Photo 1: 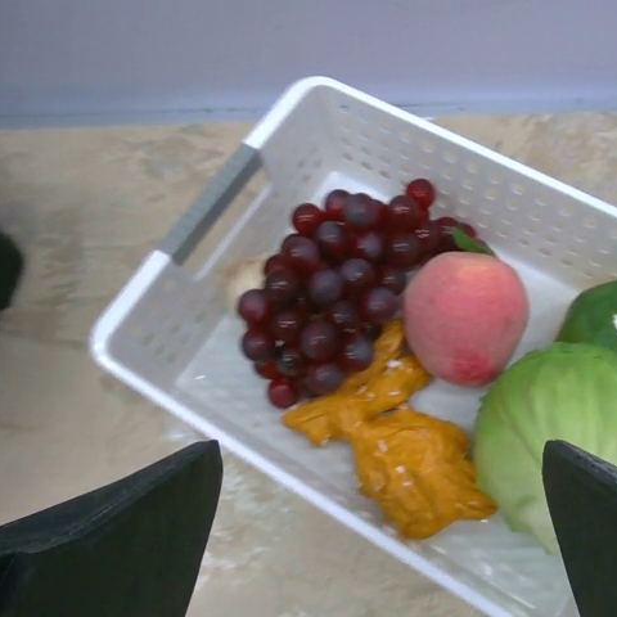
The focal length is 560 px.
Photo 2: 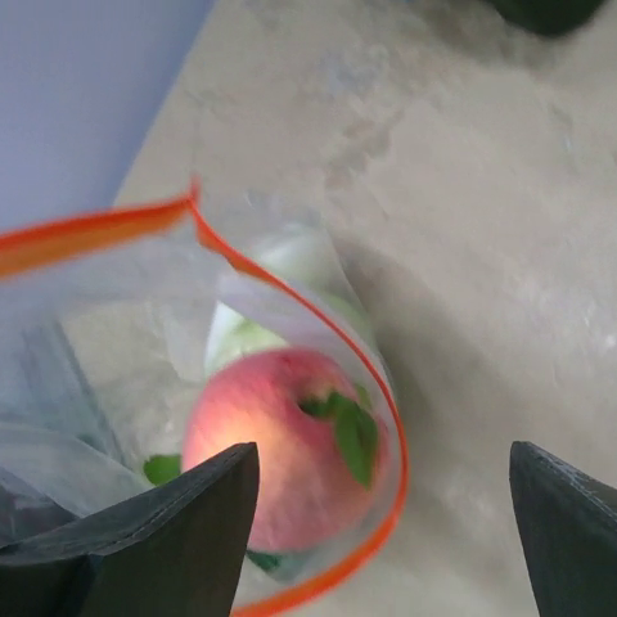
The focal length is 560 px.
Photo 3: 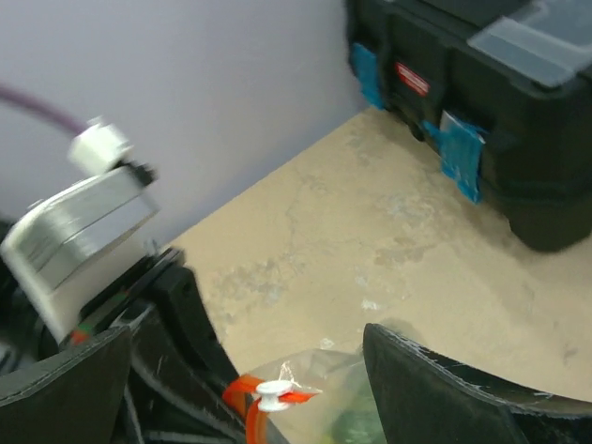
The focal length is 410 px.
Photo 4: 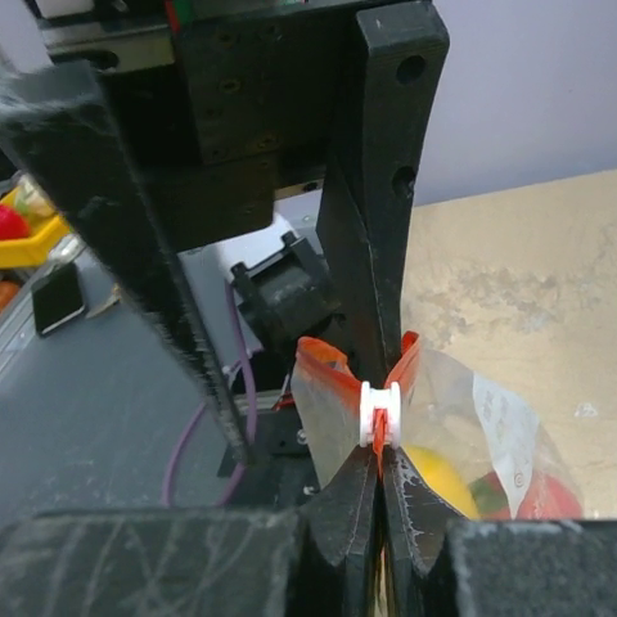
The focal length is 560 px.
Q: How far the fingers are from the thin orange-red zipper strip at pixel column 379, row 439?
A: 1.6 centimetres
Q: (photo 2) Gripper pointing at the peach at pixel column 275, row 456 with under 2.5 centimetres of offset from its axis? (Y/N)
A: N
